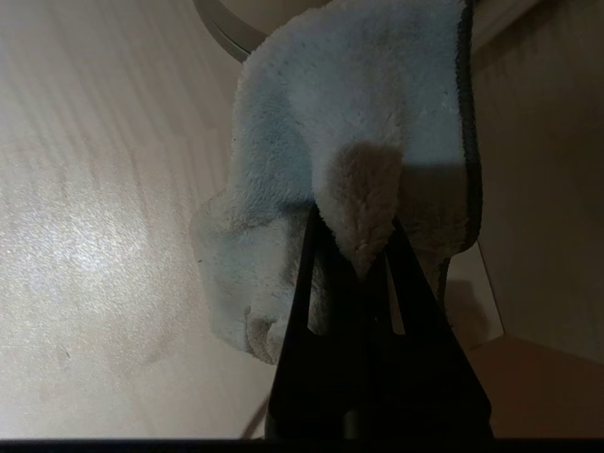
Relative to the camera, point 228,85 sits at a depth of 28.6 cm.
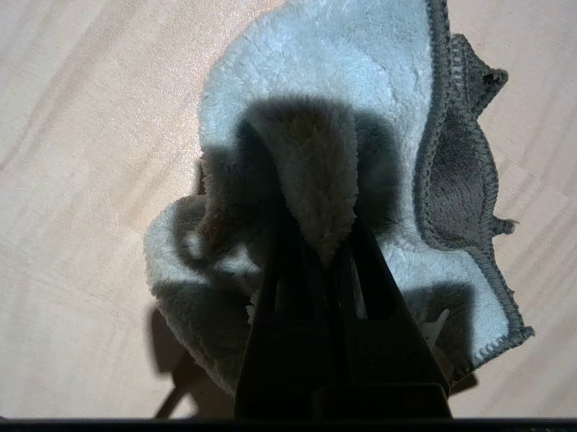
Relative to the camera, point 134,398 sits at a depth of 17.1 cm.
